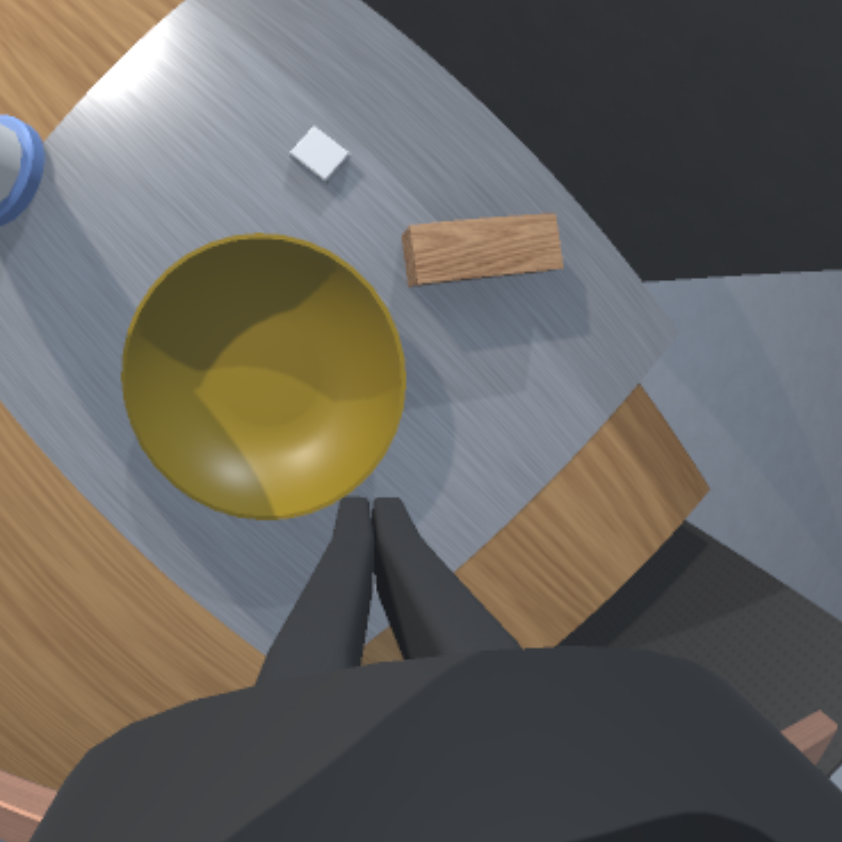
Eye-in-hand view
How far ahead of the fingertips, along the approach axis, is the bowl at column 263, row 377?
18.0 cm
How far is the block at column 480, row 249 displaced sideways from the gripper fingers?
7.4 cm to the right
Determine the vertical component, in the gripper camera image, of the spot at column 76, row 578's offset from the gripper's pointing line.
14.3 cm down
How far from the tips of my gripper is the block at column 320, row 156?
24.5 cm
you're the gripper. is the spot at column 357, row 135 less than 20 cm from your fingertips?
no
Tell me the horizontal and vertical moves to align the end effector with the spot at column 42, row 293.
23.7 cm to the left / 9.3 cm up
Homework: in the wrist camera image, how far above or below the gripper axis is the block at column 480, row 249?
11.2 cm up
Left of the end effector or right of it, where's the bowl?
left
